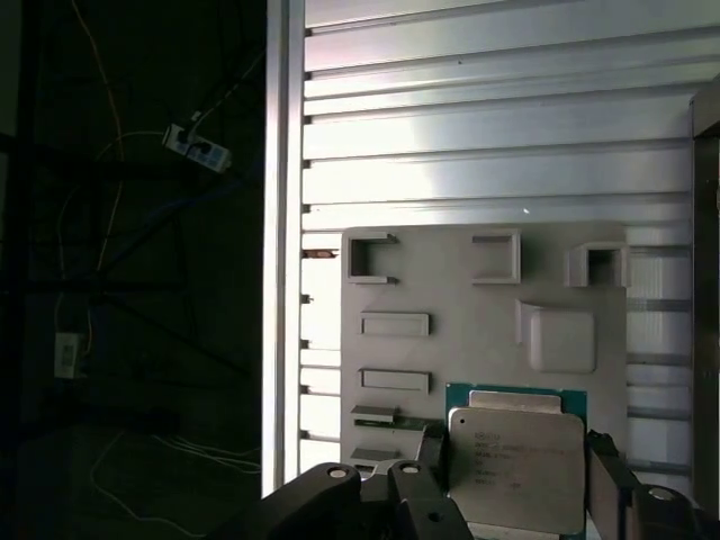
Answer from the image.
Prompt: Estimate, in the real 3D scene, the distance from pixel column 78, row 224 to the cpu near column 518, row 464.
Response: about 1620 mm

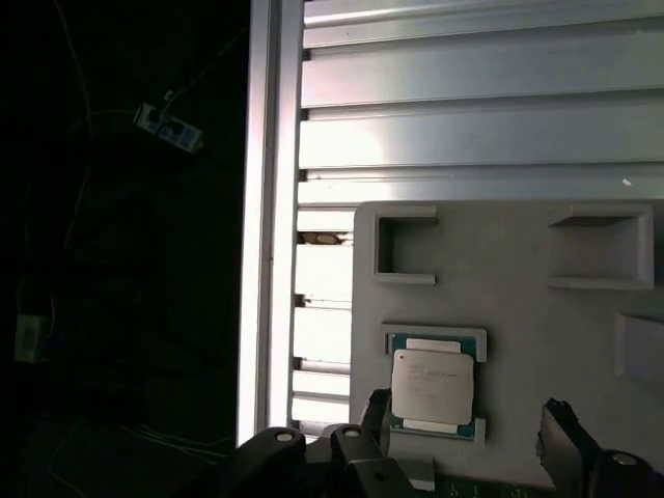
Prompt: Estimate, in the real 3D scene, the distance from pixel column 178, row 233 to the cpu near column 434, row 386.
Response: about 1072 mm

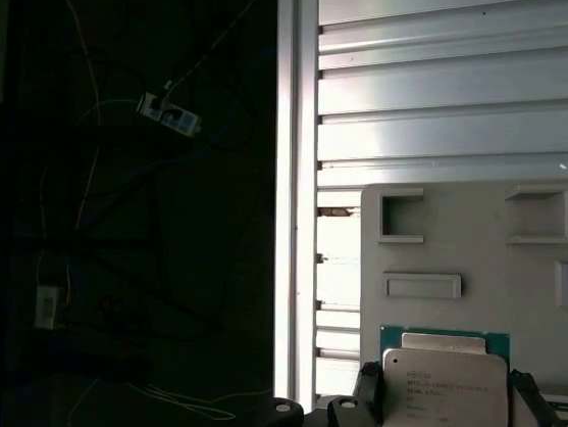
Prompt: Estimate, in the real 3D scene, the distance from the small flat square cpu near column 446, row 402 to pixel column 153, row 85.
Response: about 1379 mm

